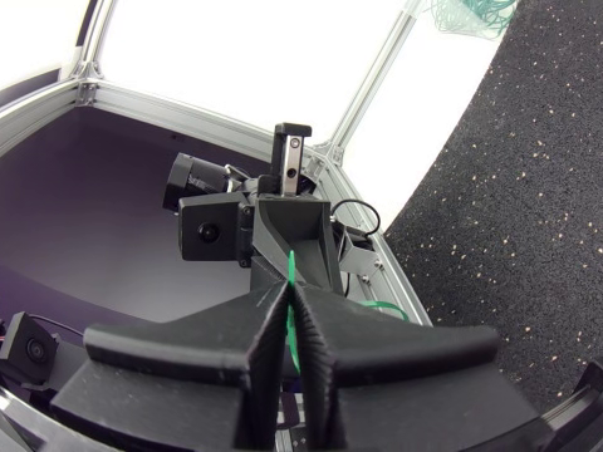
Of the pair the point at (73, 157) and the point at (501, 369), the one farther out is the point at (73, 157).
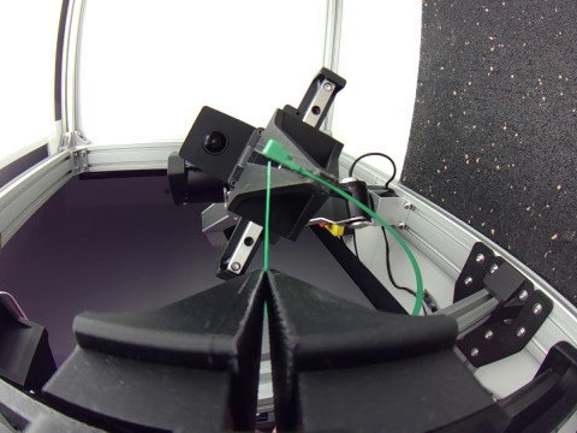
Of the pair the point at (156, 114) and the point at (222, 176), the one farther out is the point at (156, 114).
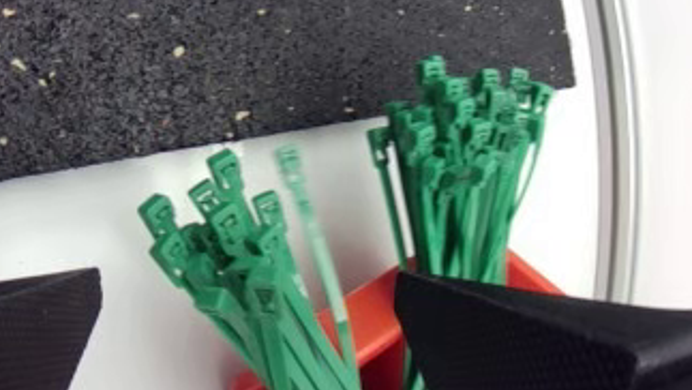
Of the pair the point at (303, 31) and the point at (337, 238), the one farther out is the point at (337, 238).
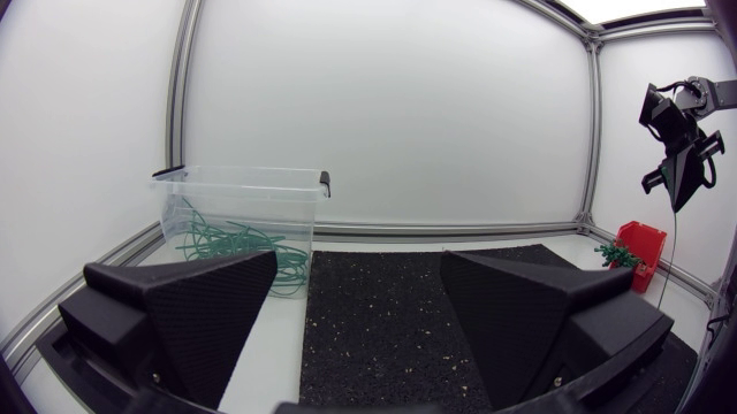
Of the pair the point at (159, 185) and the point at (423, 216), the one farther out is the point at (423, 216).
